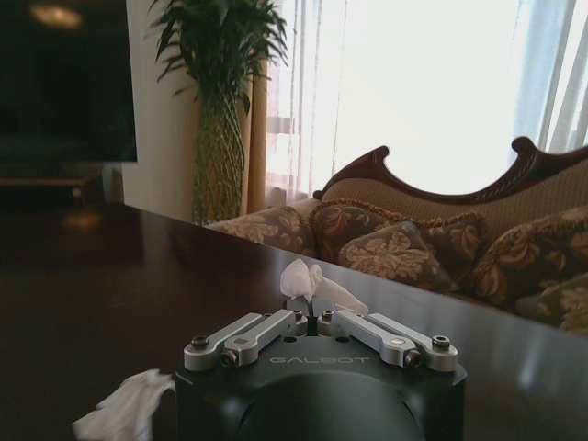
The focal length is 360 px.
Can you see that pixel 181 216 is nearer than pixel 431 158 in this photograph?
No

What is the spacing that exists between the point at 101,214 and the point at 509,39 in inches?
79.01

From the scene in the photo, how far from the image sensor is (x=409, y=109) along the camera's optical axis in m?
2.089

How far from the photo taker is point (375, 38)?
2.113 m

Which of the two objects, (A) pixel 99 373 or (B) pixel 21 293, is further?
(B) pixel 21 293

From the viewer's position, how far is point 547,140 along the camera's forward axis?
5.769ft

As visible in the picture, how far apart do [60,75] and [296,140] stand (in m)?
1.476

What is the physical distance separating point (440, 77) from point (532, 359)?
1.982 metres

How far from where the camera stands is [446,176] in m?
2.052

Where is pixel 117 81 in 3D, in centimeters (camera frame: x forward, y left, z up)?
(208.5, 101.3, 82.9)

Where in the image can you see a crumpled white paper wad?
(307, 278)

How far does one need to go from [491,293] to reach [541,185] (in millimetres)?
477

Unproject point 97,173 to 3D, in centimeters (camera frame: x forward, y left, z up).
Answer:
(227.9, 122.8, 31.8)

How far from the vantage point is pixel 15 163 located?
2059 mm

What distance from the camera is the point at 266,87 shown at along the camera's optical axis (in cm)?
259.5

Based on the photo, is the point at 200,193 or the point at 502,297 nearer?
the point at 502,297

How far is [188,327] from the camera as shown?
353mm

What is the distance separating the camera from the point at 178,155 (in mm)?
2780
